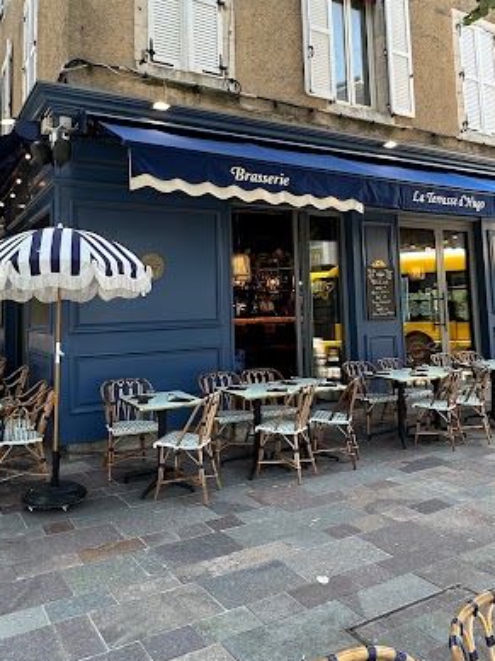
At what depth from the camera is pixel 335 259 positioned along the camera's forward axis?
31.2 ft

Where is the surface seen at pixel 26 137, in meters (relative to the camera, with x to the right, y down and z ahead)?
(-2.52, -2.21, 6.56)

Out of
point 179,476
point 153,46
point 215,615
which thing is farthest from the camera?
point 153,46

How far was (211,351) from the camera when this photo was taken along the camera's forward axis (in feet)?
26.0

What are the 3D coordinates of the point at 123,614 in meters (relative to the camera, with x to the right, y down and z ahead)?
(-0.71, 1.61, 3.65)

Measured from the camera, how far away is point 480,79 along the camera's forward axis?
10938 mm

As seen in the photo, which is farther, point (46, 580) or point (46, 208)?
point (46, 208)

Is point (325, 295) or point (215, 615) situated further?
point (325, 295)

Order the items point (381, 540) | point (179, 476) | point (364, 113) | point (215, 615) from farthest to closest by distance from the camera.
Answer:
point (364, 113), point (179, 476), point (381, 540), point (215, 615)

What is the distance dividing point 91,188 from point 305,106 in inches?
141

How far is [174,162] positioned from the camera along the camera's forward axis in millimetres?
5967

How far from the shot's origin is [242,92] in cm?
795

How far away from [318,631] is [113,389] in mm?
4073

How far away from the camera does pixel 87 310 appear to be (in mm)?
7012

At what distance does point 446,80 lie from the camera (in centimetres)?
1038

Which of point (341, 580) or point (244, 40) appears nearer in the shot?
point (341, 580)

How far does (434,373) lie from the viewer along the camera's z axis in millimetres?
7725

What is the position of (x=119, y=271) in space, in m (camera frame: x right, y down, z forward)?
(-1.10, -0.52, 5.10)

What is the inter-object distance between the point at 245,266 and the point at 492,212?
3.79 m

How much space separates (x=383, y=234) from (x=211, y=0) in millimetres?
4483

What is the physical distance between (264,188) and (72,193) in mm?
2271

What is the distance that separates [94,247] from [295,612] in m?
3.23

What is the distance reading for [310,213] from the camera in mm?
9199
